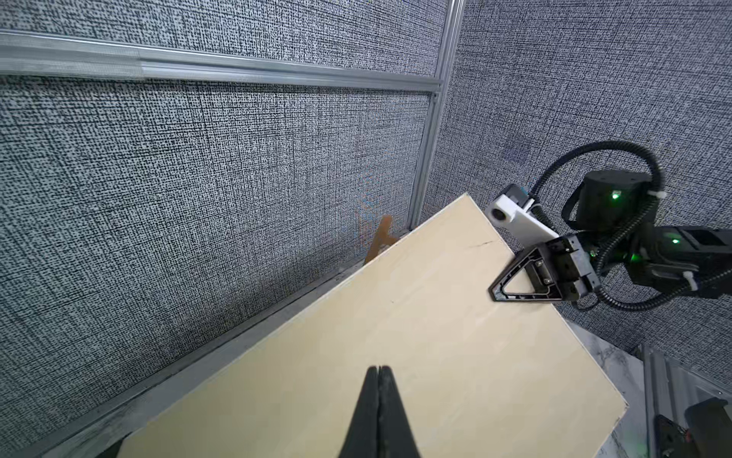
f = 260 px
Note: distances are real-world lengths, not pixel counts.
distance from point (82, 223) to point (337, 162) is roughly 17 in
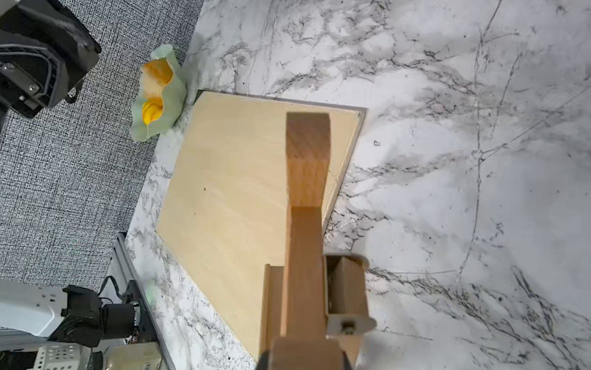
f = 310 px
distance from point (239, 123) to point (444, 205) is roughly 14 in
